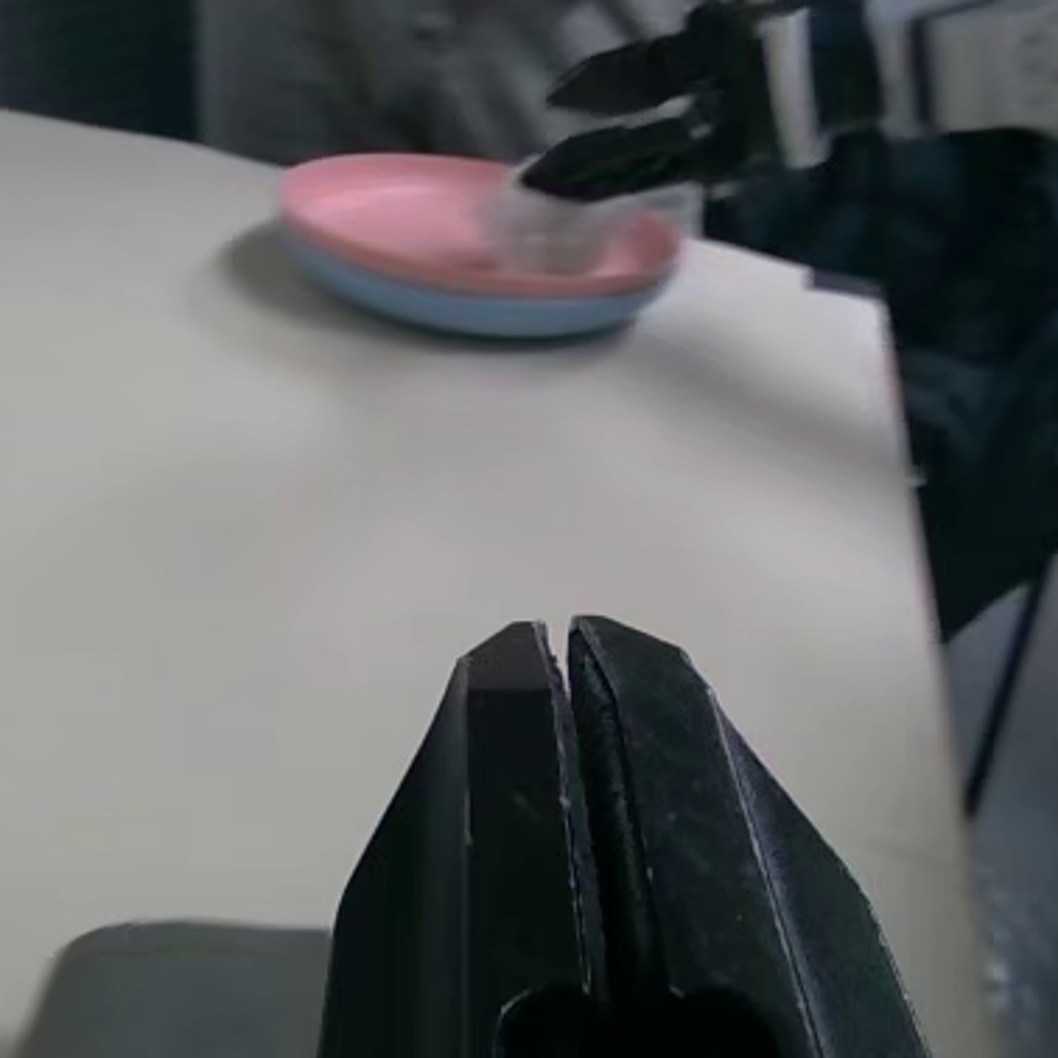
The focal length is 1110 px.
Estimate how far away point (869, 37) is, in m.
0.39
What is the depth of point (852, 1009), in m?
0.06
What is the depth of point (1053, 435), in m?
1.02
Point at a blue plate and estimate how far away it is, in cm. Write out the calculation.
Location: (577, 314)
Endpoints: (306, 274), (637, 315)
Size in pixels = √((637 − 306)² + (315 − 274)²) = 334 px
True size ≈ 14.3 cm
Distance = focal length × true size / size in pixels = 1110 × 14.3 / 334 = 47.5 cm
